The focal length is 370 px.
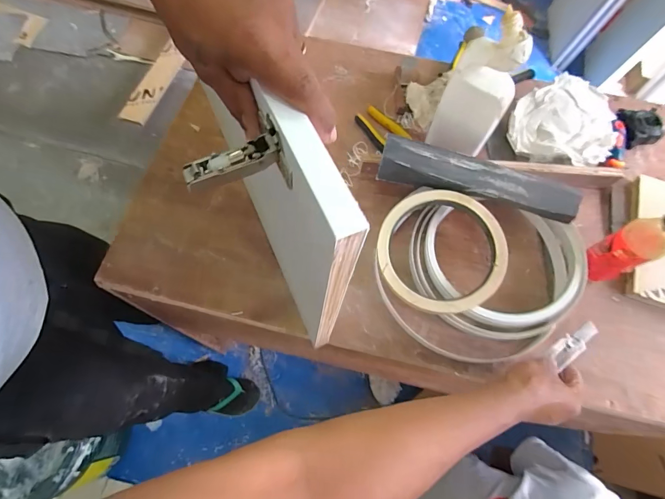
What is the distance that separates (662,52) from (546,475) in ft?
5.49

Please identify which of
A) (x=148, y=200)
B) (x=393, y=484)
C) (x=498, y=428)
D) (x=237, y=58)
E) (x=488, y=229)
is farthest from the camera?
(x=148, y=200)

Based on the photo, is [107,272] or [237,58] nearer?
[237,58]

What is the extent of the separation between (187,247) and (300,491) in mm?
434

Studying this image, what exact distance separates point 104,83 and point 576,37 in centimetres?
218.6

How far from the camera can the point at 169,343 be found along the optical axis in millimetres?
1242

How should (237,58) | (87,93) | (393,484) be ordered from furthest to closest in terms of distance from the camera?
1. (87,93)
2. (393,484)
3. (237,58)

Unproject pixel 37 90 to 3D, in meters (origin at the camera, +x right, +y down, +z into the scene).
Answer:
(-1.380, -0.744, 1.726)

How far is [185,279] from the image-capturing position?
0.57 m

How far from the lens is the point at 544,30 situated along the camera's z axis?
6.549ft

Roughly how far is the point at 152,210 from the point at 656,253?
724 millimetres

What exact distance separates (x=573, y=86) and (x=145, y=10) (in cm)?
204.3

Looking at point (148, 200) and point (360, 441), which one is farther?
point (148, 200)

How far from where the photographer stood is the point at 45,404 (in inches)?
18.81

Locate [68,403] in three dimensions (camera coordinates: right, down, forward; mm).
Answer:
(-368, 213, 513)

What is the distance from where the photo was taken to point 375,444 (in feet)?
0.98

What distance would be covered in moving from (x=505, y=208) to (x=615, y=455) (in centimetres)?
93.3

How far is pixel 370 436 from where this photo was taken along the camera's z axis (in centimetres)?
30.6

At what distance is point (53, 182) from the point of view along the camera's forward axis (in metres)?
1.49

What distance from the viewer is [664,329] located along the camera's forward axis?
1.814ft

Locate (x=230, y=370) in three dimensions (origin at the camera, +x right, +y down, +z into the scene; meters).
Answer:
(-0.341, 0.406, 1.237)

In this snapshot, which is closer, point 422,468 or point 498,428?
point 422,468

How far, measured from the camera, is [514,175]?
0.56m
